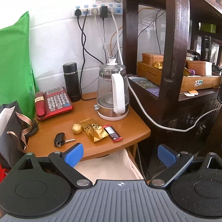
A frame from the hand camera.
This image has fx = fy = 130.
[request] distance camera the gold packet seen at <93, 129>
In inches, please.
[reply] 17.5 inches.
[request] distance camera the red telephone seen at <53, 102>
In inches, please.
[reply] 22.3 inches.
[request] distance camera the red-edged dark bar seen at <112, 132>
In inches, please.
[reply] 17.3 inches.
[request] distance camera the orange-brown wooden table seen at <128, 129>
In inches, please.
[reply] 18.4 inches.
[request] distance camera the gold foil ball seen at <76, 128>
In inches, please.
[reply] 17.3 inches.
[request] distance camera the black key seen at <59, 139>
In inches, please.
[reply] 15.7 inches.
